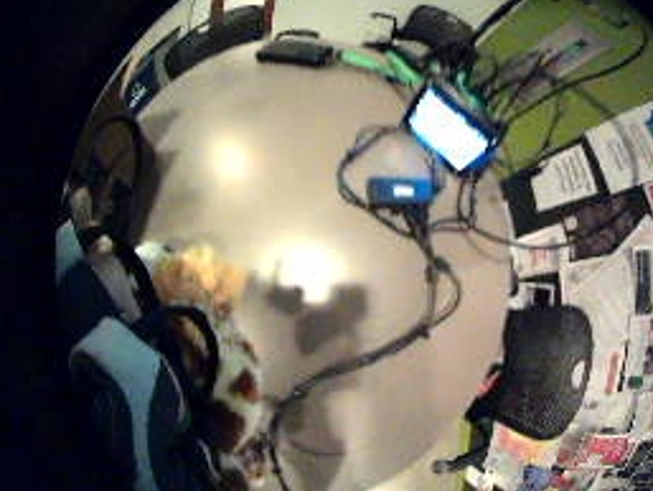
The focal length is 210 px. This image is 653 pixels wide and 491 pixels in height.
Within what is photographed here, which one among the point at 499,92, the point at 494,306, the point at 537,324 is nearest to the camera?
the point at 499,92

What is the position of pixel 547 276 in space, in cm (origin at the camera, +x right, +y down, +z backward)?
(89.6, 12.6, -50.5)

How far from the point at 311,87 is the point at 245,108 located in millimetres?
112

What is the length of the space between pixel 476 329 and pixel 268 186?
0.357 m

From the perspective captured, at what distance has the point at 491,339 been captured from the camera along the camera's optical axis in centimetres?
23.9

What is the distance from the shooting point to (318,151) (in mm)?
264

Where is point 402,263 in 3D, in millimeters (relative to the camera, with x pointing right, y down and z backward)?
(94, 22, -247)

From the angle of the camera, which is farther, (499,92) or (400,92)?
(400,92)

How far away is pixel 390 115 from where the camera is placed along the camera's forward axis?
0.293 metres

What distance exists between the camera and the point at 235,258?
0.749 feet

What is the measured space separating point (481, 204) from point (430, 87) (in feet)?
0.707

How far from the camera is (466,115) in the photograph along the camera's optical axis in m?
0.188

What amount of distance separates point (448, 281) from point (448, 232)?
0.240ft

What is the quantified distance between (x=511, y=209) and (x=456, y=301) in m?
0.925

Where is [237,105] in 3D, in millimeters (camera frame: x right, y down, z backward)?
(-154, -212, -266)

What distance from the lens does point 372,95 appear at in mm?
296

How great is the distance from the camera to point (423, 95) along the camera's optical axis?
220 millimetres

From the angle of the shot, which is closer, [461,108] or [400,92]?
[461,108]

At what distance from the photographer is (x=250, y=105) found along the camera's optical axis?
0.268 m

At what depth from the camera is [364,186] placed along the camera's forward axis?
26.2cm

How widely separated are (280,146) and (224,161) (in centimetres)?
7.8

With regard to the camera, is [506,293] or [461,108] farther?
[506,293]

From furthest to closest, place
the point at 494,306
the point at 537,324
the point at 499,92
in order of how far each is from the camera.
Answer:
the point at 537,324 > the point at 494,306 > the point at 499,92
